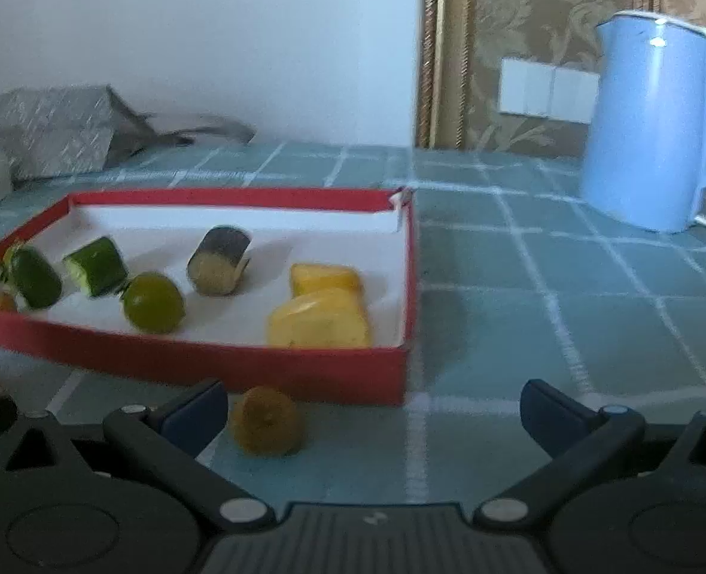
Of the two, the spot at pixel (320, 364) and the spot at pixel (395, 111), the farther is the spot at pixel (395, 111).
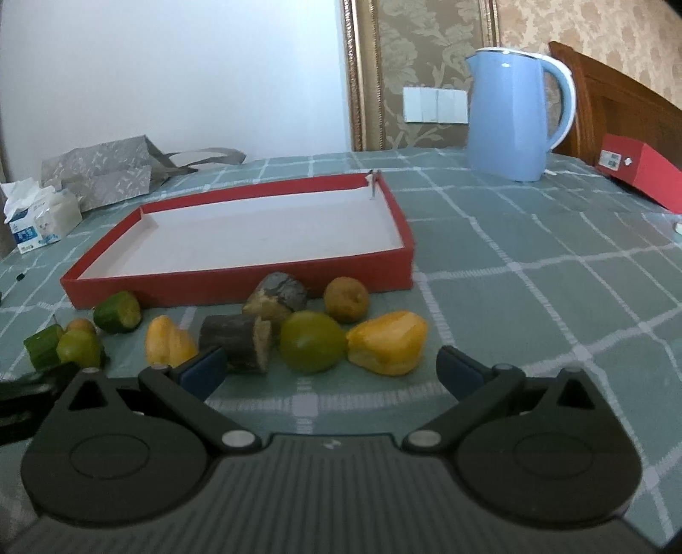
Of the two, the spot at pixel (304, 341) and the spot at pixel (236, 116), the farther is the spot at pixel (236, 116).
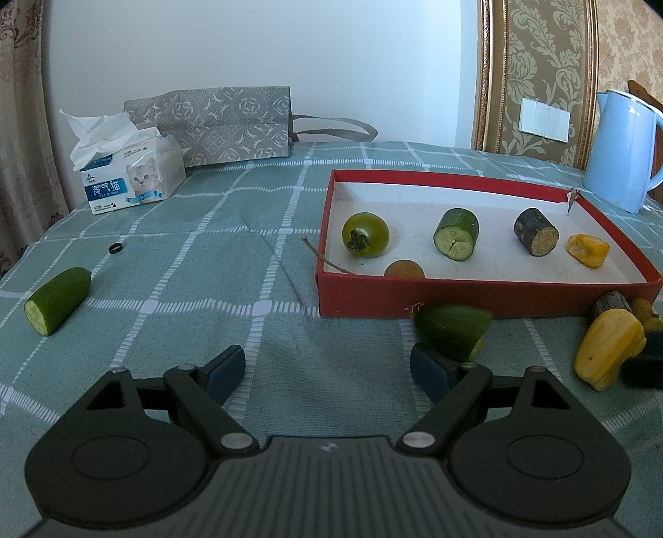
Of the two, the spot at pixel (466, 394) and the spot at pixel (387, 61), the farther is the spot at pixel (387, 61).
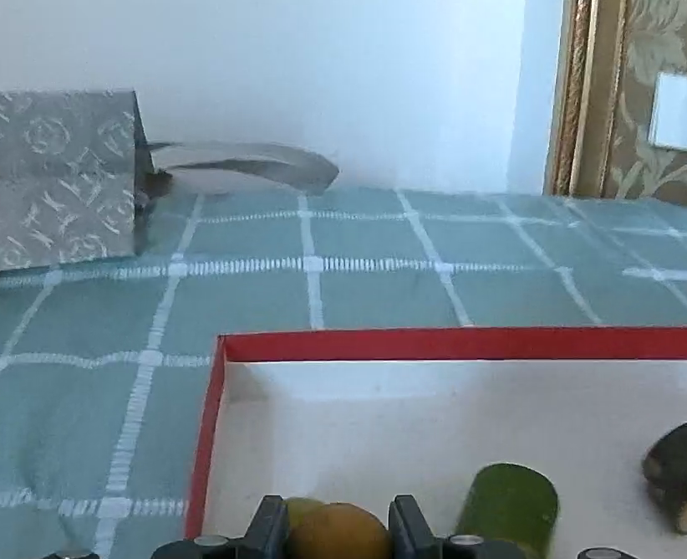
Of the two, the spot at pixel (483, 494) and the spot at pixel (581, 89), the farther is the spot at pixel (581, 89).
